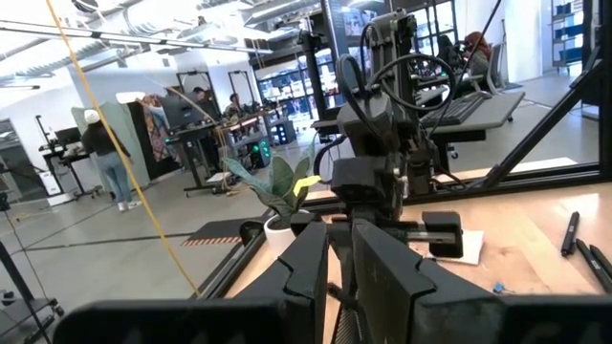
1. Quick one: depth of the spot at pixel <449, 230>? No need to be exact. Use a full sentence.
In this image, the depth of the spot at pixel <449, 230> is roughly 0.3 m.
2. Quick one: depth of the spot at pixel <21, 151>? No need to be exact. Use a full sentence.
In this image, the depth of the spot at pixel <21, 151> is roughly 5.0 m.
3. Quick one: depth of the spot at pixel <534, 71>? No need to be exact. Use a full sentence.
In this image, the depth of the spot at pixel <534, 71> is roughly 4.5 m.
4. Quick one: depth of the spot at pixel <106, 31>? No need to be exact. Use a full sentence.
In this image, the depth of the spot at pixel <106, 31> is roughly 4.5 m.
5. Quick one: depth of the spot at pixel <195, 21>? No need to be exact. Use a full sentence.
In this image, the depth of the spot at pixel <195, 21> is roughly 4.8 m.
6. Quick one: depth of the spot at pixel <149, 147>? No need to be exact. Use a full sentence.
In this image, the depth of the spot at pixel <149, 147> is roughly 5.0 m.
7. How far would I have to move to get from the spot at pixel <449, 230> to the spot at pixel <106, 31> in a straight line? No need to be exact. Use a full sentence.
The distance from the spot at pixel <449, 230> to the spot at pixel <106, 31> is 5.7 m.
